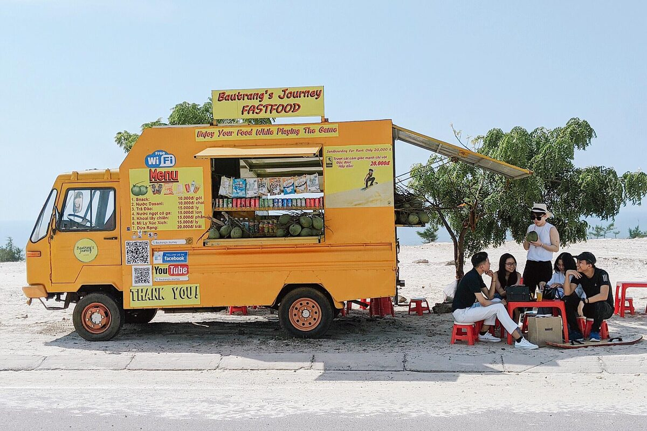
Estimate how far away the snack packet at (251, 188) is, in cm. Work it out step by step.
Edges: (251, 178), (252, 197)
Actual size ≈ 27.6 cm
Size in the image = √((252 − 251)² + (197 − 178)²) = 19 px
Focal length ≈ 640 px
Distance from the camera = focal length × actual size ÷ size in the image = 640 × 27.6 ÷ 19 = 929.7 cm
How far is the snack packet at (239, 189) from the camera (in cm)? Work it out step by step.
Edges: (239, 178), (239, 198)
Actual size ≈ 28.2 cm
Size in the image = 198 − 178 = 20 px
Distance from the camera = focal length × actual size ÷ size in the image = 640 × 28.2 ÷ 20 = 902.4 cm
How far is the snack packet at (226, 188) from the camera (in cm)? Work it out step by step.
Edges: (228, 177), (224, 196)
Actual size ≈ 28.0 cm
Size in the image = √((228 − 224)² + (196 − 177)²) = 19 px
Distance from the camera = focal length × actual size ÷ size in the image = 640 × 28.0 ÷ 19 = 943.2 cm
